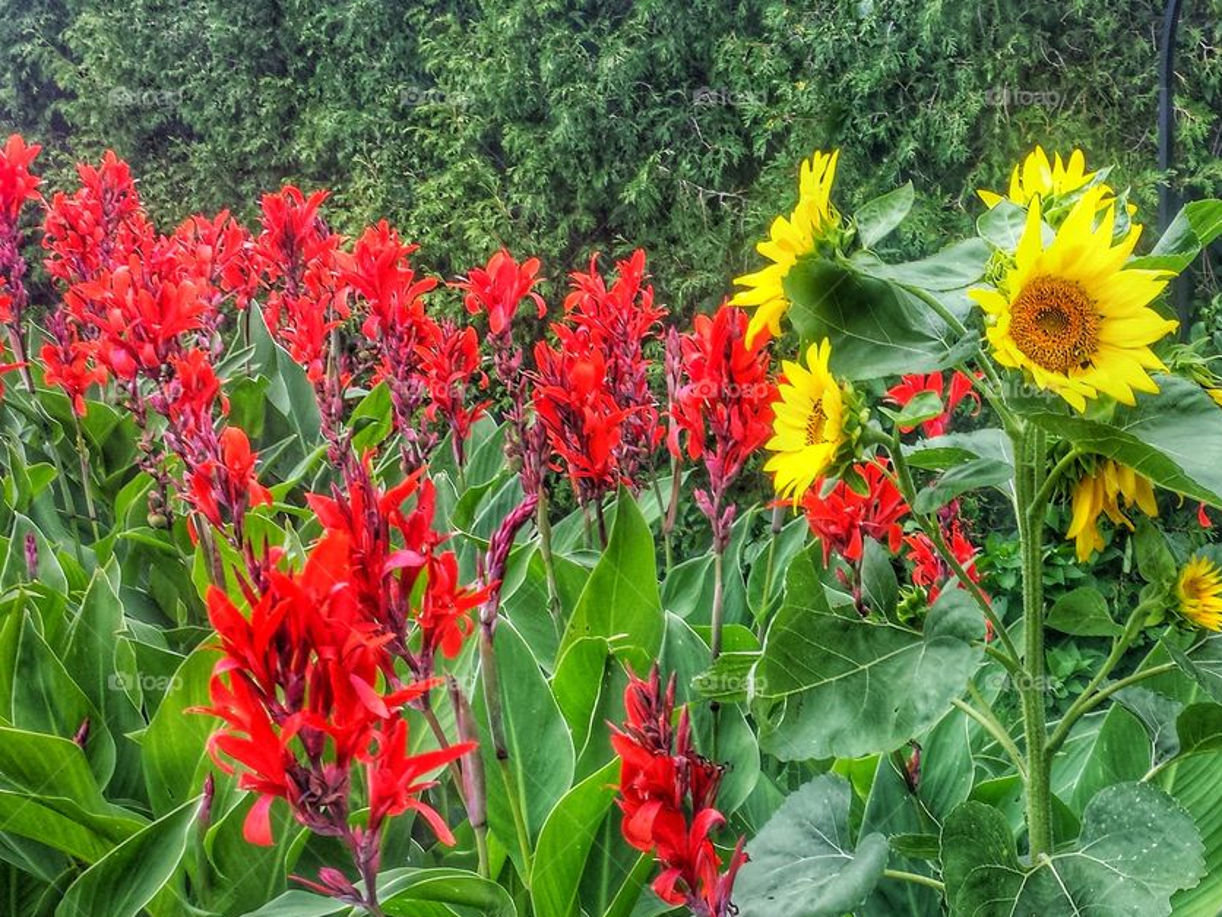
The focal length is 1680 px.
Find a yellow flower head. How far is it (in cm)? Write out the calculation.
Position in the image: (1078, 309)
Opposite edges: (1037, 198), (1121, 402)
Size in the image = sqrt((1121 - 1037)^2 + (402 - 198)^2) = 221 px
True size ≈ 14.5 cm
Distance = focal length * true size / size in the image = 1680 * 14.5 / 221 = 110.2 cm
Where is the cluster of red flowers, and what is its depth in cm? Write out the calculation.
Position in the image: (338, 670)
Opposite edges: (320, 889), (369, 468)
Size in the image = sqrt((369 - 320)^2 + (889 - 468)^2) = 424 px
True size ≈ 26.9 cm
Distance = focal length * true size / size in the image = 1680 * 26.9 / 424 = 106.6 cm
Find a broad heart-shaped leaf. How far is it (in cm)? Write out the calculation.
Position in the image: (1080, 876)
Opposite edges: (952, 894), (1200, 853)
Size in the image = sqrt((1200 - 952)^2 + (894 - 853)^2) = 251 px
True size ≈ 17.2 cm
Distance = focal length * true size / size in the image = 1680 * 17.2 / 251 = 115.1 cm
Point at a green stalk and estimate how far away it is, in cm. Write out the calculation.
Position in the image: (1032, 642)
Opposite edges: (1029, 432), (1035, 862)
Size in the image = sqrt((1035 - 1029)^2 + (862 - 432)^2) = 430 px
True size ≈ 32.2 cm
Distance = focal length * true size / size in the image = 1680 * 32.2 / 430 = 125.8 cm
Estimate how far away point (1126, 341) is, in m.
1.098
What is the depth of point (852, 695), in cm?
117.5
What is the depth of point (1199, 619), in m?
1.176
